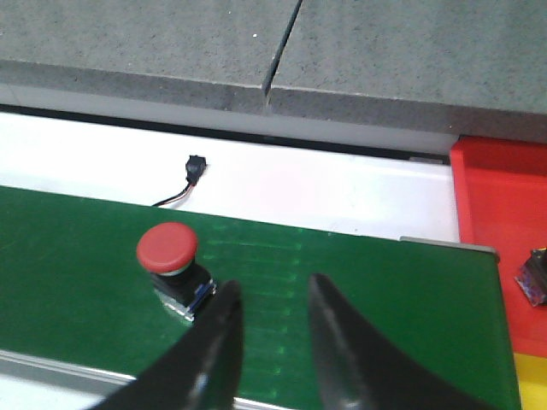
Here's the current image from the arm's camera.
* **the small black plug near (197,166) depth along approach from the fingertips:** 0.378 meters.
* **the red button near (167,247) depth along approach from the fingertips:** 0.134 meters.
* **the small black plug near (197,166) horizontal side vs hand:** Left.
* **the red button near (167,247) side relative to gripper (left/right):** Left.
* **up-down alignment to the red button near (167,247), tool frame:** Down: 0.051 meters.
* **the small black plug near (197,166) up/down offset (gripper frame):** Down: 0.071 meters.
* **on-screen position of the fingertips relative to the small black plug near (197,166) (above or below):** Below.
